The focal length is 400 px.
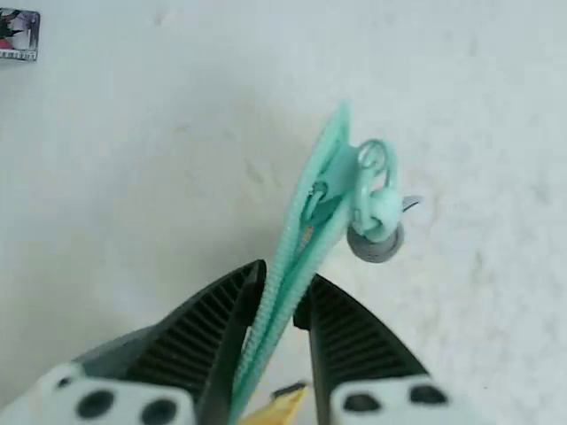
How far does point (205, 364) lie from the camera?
0.091 metres

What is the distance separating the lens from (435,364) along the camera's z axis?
0.283 meters

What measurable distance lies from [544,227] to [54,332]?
0.395 m

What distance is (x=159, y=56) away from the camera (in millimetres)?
358

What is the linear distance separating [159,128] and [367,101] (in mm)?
179

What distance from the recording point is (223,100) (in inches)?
13.44

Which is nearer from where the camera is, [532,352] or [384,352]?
[384,352]

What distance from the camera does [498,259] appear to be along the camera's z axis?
0.284 metres

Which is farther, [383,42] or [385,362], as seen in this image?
[383,42]

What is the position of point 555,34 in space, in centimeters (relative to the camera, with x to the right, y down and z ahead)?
(19.4, -13.2, 29.4)

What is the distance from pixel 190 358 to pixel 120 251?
0.914 ft

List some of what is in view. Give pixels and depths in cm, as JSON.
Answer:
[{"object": "small card", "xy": [17, 34], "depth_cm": 37.7}]

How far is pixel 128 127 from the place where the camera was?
1.166ft

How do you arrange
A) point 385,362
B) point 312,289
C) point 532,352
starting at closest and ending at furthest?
1. point 385,362
2. point 312,289
3. point 532,352

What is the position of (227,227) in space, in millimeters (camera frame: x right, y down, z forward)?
(-53, 12, 325)

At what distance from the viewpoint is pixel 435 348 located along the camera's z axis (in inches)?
11.20

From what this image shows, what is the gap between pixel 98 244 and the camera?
345 mm

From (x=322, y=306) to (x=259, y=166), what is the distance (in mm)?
227
